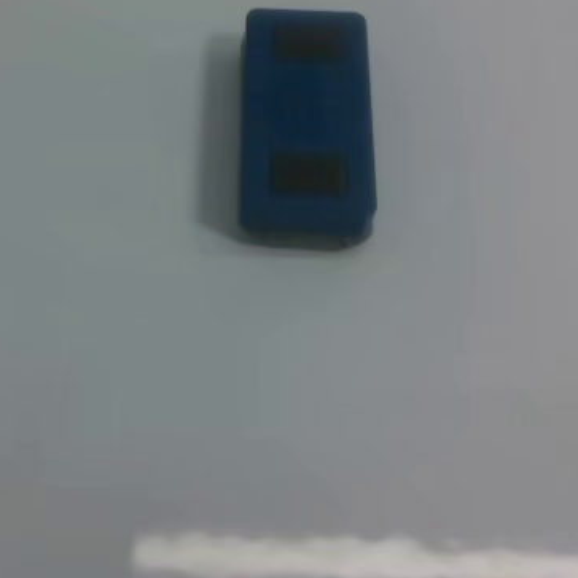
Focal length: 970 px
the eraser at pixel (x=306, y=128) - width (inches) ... 2.2
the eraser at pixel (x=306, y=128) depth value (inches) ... 16.5
